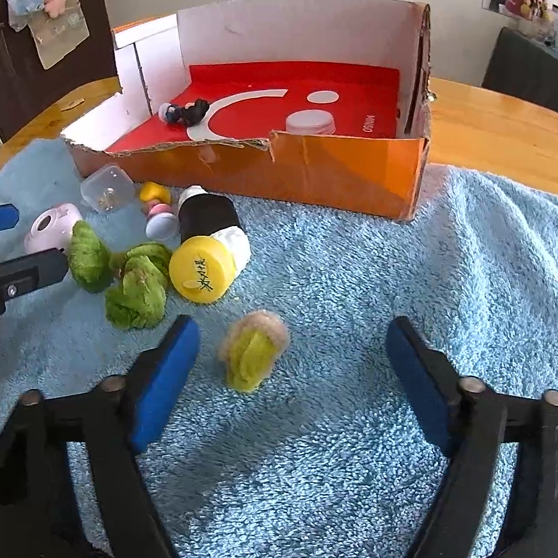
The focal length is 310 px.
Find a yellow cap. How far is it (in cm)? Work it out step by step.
Position in the image: (201, 266)
Endpoints: (179, 247), (225, 292)
Span in the image = sqrt((225 - 179)^2 + (292 - 247)^2) = 64 px
Actual span: about 2.9 cm
Distance from the camera = focal length * actual span / span in the image = 310 * 2.9 / 64 = 14.0 cm
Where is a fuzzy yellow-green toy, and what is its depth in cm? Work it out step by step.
Position in the image: (255, 341)
Endpoints: (226, 333), (273, 364)
Span in the image = sqrt((273 - 226)^2 + (364 - 333)^2) = 56 px
Actual span: about 2.2 cm
Distance from the camera = focal length * actual span / span in the image = 310 * 2.2 / 56 = 12.2 cm
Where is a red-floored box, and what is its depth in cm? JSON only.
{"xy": [316, 88], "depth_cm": 31.4}
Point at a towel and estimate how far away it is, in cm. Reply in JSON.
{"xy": [313, 472], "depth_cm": 8.9}
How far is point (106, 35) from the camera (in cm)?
118.1
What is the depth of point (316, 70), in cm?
30.9
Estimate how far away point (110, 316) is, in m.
0.13
